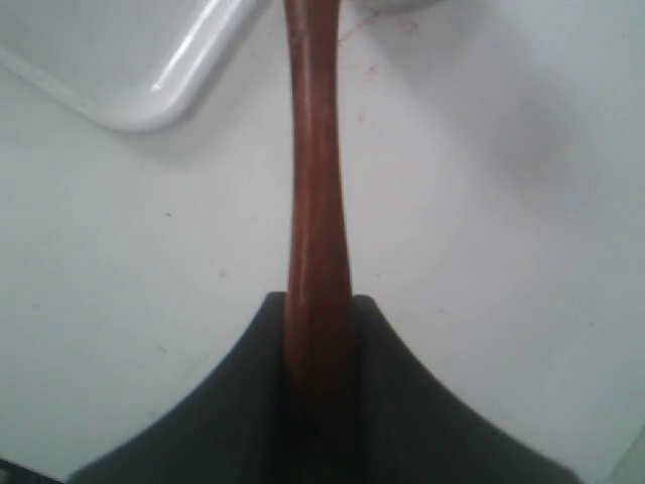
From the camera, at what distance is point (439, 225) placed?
329 mm

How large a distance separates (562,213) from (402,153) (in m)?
0.139

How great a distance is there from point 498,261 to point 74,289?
0.268m

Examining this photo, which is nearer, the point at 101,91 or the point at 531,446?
the point at 101,91

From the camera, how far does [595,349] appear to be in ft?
1.284

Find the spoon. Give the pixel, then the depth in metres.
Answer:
(313, 182), 0.099 metres

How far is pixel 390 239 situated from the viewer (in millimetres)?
318

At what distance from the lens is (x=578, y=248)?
37.2cm

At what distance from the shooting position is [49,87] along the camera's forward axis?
23.5 cm

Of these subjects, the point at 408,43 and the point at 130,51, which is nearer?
the point at 130,51

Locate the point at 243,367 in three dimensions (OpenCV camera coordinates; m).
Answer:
(-0.014, 0.027, 0.092)

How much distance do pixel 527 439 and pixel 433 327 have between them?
0.131 metres

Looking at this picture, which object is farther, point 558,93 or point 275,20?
point 558,93

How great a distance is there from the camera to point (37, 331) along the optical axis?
0.255 metres

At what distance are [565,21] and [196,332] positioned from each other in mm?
310

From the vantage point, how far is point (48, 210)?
0.247 metres

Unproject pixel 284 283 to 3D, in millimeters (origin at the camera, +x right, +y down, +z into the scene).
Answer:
(-22, 38, 293)

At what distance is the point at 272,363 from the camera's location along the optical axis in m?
0.099
